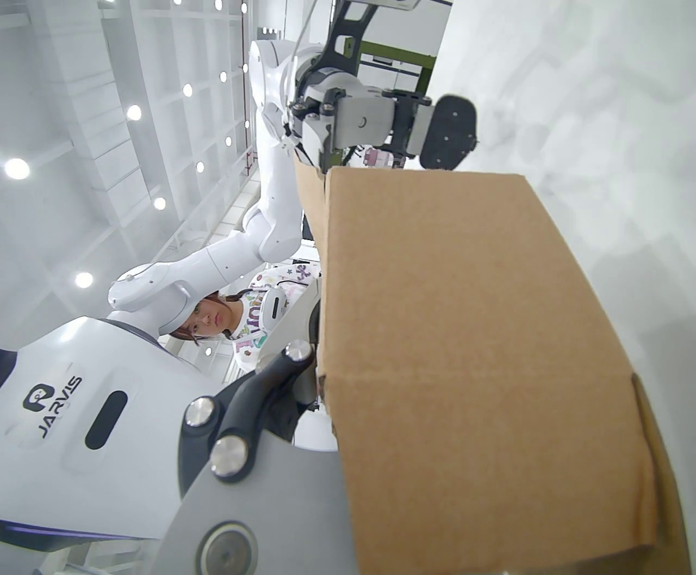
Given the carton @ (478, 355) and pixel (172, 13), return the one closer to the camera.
The carton @ (478, 355).
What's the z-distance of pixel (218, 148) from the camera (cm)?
Roughly 599.6 cm.
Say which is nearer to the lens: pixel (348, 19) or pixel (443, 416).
Pixel (443, 416).
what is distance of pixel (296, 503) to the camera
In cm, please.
Roughly 5.0 cm.
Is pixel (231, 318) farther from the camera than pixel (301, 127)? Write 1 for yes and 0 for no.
1
